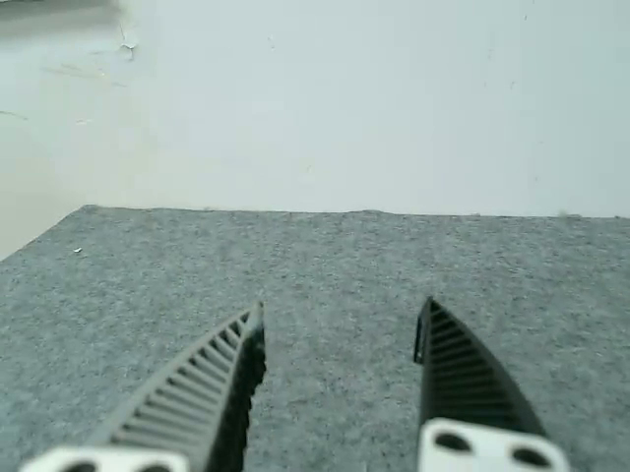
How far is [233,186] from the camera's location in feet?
1.610

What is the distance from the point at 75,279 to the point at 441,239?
0.346m

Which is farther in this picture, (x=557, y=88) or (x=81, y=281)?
(x=81, y=281)

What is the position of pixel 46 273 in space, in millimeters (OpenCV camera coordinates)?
(-269, 37, 449)

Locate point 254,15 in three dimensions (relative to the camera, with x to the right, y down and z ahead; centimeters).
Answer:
(-5.2, -19.5, 39.0)

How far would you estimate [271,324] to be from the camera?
32.1 cm

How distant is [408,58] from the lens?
0.374 m

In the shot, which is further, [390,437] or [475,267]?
[475,267]

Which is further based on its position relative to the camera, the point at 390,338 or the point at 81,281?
the point at 81,281

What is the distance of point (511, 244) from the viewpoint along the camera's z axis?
0.365 m

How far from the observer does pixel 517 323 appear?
28.9cm

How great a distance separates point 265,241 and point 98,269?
0.546 ft

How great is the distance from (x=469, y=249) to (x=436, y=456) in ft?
1.042

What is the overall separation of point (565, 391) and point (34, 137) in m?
0.578

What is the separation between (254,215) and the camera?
1.611ft

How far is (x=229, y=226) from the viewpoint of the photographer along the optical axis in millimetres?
477

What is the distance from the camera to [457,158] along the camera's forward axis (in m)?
0.407

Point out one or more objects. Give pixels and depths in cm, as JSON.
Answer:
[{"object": "pale wall", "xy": [315, 98], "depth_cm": 41.4}]
